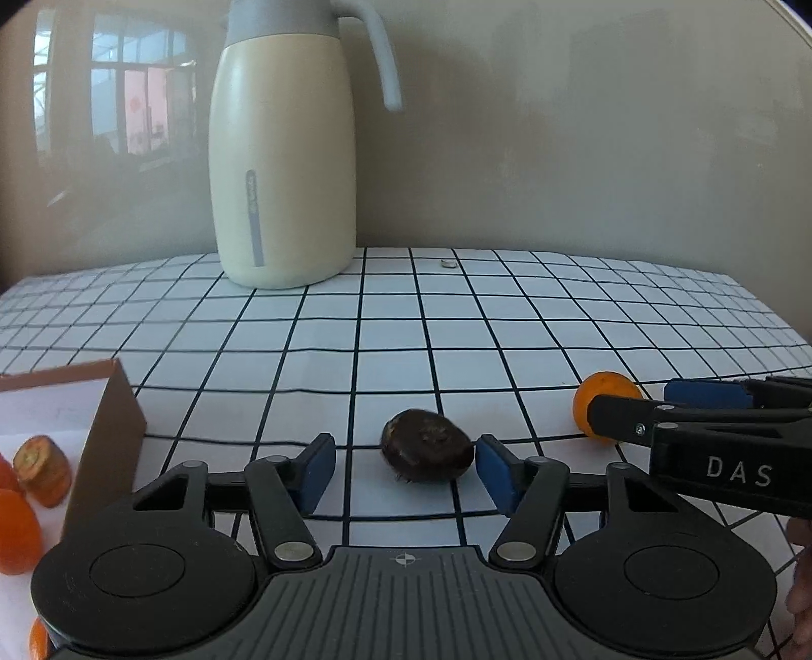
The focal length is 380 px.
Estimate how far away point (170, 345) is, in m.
0.237
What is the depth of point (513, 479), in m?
0.098
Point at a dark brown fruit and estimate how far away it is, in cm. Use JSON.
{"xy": [427, 453], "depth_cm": 15.1}
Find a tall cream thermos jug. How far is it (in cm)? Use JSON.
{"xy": [282, 153], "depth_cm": 24.6}
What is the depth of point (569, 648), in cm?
3.7
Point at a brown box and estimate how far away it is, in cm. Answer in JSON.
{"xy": [109, 437], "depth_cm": 12.8}
